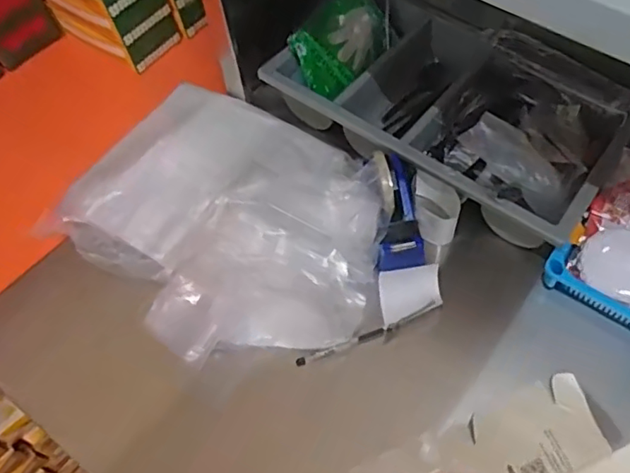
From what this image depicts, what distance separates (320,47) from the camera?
85.9 cm

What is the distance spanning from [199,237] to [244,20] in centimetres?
33.6

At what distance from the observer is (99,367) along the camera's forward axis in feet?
2.87

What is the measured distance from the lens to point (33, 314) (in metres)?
0.82

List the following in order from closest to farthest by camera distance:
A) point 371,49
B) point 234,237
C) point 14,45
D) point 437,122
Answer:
point 234,237, point 437,122, point 371,49, point 14,45

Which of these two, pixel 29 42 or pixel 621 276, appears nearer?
pixel 621 276

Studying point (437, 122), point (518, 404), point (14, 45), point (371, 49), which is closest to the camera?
point (518, 404)

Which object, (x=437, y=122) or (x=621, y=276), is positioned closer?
(x=621, y=276)

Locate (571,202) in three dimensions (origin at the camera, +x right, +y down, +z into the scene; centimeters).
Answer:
(33.1, -4.4, 69.5)

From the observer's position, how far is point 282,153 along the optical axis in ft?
2.63

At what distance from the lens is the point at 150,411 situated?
90.7cm

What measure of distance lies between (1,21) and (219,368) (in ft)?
2.24

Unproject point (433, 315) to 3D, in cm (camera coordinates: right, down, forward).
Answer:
(15.5, 10.2, 72.4)

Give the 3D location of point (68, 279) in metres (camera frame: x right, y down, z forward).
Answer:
(-0.335, 0.059, 0.832)

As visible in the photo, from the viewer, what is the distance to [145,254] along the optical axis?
2.556ft

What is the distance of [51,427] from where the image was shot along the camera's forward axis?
33.65 inches

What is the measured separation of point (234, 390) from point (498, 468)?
465 millimetres

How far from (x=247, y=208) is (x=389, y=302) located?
0.21m

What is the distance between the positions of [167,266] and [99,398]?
254 millimetres

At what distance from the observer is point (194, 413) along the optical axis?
925 millimetres

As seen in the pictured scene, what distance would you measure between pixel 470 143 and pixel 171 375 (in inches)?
22.57

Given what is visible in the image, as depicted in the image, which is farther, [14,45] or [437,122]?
[14,45]

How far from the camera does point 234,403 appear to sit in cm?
94.4
